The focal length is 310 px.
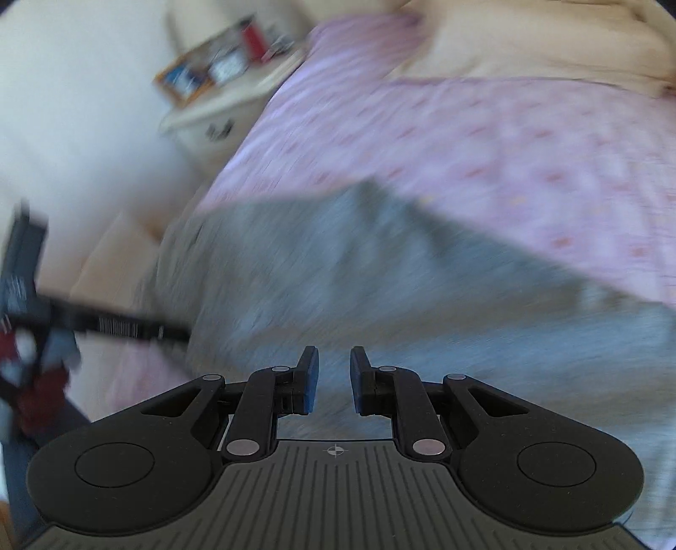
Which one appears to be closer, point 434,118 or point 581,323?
point 581,323

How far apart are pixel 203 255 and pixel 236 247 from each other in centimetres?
4.1

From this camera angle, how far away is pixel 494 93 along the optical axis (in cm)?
34.0

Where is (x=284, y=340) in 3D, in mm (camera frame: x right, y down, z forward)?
(-43, 44, 246)

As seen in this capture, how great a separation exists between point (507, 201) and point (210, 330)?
293 millimetres

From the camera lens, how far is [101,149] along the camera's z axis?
71.5 cm

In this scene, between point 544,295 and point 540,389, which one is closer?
point 540,389

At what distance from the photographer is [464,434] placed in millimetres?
66

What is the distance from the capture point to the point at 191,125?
852 millimetres

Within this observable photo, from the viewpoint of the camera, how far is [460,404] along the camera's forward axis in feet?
0.237

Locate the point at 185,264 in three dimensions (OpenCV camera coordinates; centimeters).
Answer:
(-16.1, -2.3, 30.5)

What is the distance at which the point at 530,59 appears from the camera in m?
0.346

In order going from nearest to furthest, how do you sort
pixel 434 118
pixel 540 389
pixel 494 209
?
1. pixel 540 389
2. pixel 494 209
3. pixel 434 118

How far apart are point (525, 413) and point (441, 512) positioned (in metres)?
0.041

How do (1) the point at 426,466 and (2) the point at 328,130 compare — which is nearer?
(1) the point at 426,466

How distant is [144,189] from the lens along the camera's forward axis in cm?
90.4

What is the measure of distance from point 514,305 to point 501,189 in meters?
0.118

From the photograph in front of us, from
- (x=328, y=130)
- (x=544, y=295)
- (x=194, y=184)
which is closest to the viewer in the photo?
(x=544, y=295)

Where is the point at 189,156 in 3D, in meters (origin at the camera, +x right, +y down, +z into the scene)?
(-0.553, -0.480, 1.009)

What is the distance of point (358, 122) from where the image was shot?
390mm

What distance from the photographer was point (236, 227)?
300 mm

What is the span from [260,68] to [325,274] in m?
0.844

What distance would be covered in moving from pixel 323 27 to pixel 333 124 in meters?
0.610
